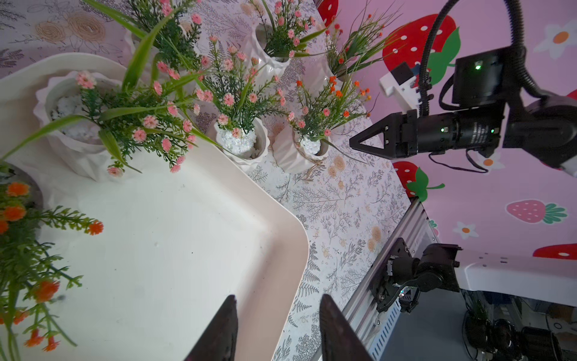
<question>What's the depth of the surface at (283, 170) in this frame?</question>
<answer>16.1 in</answer>
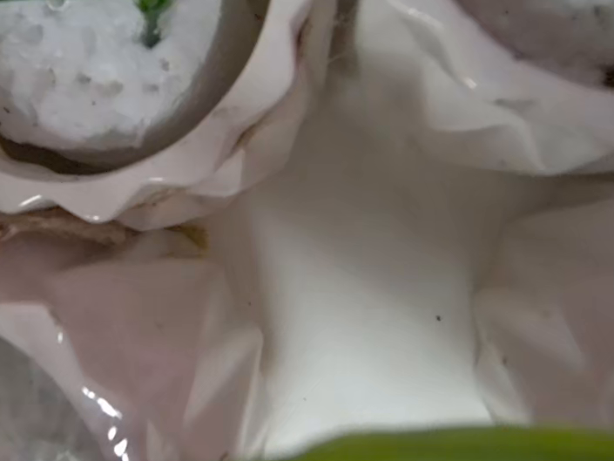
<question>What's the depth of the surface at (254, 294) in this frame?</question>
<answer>6.9 in</answer>
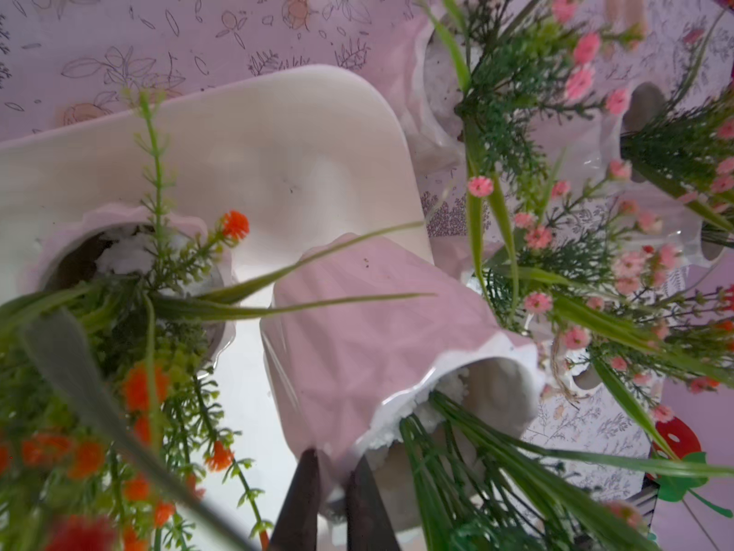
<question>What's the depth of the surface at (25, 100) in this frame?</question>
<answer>6.0 in</answer>
